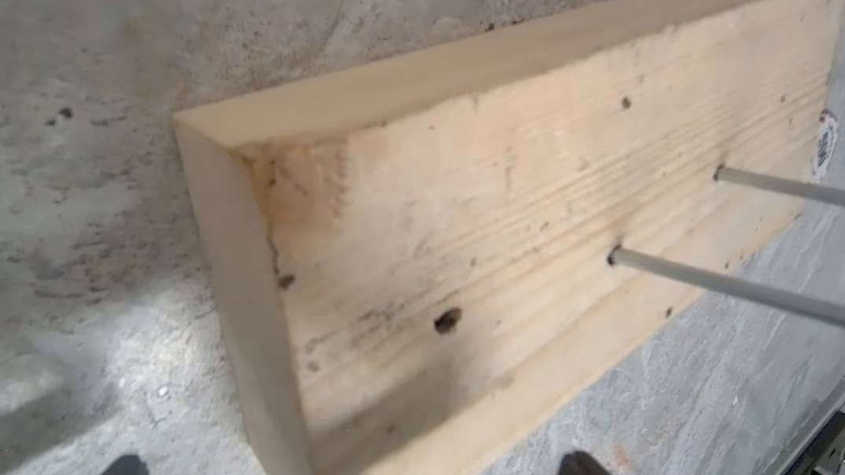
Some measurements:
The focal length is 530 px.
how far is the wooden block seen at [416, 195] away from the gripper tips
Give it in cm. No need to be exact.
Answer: 5
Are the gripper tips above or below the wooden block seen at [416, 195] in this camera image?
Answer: below
